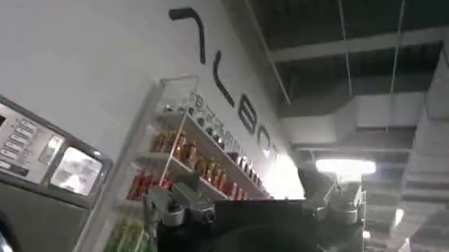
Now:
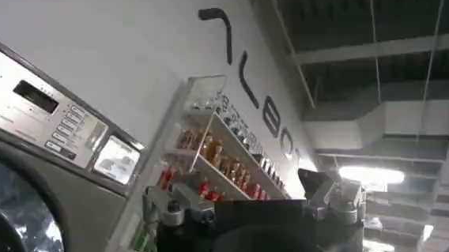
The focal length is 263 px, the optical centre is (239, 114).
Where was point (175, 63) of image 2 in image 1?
[146, 65]
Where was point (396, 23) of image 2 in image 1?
[363, 20]
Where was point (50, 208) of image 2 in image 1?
[0, 229]
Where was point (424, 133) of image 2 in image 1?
[392, 125]
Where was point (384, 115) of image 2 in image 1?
[356, 109]
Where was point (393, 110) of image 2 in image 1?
[364, 104]
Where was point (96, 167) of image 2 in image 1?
[52, 181]
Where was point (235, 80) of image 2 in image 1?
[209, 80]
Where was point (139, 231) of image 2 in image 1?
[113, 238]
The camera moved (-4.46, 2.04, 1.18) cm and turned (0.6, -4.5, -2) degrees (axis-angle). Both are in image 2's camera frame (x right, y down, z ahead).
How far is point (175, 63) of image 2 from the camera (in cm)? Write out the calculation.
In image 1: (146, 65)
Lens distortion: small
Corrected for the turn = (146, 65) rotated by (-0.6, 4.5, 2) degrees = (170, 66)
Disparity in x = 170 - 175 = -5 px, too small to triangulate
Estimated depth ≈ 202.2 cm
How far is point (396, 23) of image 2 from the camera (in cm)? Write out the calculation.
In image 1: (363, 20)
Lens distortion: small
Corrected for the turn = (363, 20) rotated by (-0.6, 4.5, 2) degrees = (392, 24)
Disparity in x = 392 - 396 = -4 px, too small to triangulate
Estimated depth ≈ 358.8 cm
